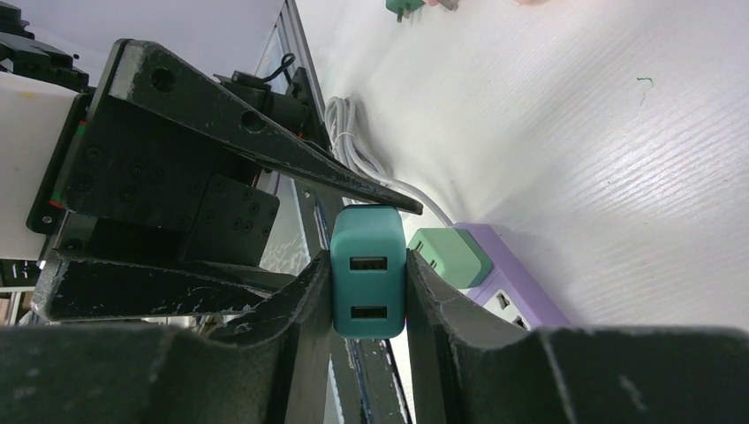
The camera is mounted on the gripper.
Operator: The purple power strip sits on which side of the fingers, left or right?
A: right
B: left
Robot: A: right
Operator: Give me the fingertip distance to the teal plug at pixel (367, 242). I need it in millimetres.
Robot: 25 mm
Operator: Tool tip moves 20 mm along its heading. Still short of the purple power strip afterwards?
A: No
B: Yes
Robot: B: Yes
